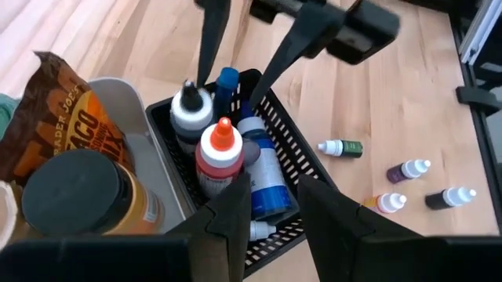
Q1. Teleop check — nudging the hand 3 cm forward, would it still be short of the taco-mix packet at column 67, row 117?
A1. yes

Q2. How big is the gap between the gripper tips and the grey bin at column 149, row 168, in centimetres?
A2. My estimate: 17.5 cm.

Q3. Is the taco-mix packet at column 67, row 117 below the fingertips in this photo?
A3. No.

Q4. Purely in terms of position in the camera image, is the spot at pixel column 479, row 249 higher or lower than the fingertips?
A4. In the camera image, the spot at pixel column 479, row 249 appears lower than the fingertips.

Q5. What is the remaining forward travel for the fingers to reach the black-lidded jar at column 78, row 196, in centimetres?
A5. Approximately 1.0 cm.

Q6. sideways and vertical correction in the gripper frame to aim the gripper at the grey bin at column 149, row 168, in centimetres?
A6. It's 11.1 cm to the left and 5.2 cm down.

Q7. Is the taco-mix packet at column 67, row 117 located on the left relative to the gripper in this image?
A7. yes

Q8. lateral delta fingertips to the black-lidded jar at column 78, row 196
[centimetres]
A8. Approximately 9.5 cm to the left.

